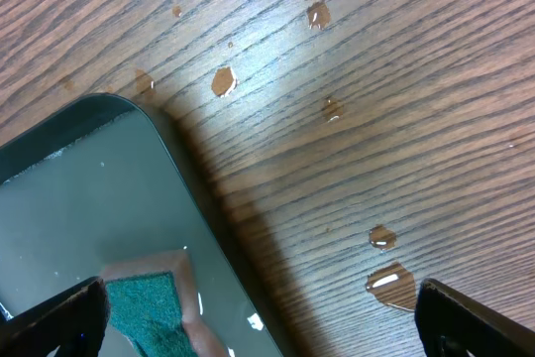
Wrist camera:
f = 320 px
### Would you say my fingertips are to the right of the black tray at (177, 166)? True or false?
true

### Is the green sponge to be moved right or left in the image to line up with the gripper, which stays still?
right

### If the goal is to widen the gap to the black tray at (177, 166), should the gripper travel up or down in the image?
down

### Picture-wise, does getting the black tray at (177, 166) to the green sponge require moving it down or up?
down

